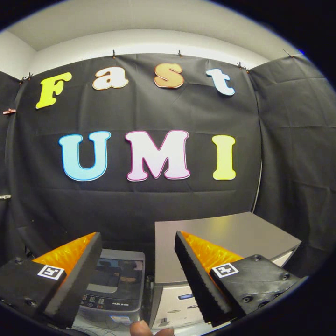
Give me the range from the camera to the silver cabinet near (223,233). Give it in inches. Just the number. 15.0
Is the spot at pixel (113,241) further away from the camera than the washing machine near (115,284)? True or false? true
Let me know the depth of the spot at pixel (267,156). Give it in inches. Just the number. 35.1
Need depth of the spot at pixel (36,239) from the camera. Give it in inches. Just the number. 27.6
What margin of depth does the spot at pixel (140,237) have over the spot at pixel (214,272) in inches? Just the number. 30.0
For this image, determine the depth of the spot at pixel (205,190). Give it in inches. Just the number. 35.2
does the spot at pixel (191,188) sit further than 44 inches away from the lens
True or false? false
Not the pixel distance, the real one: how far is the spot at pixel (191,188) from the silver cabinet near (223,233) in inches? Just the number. 20.0
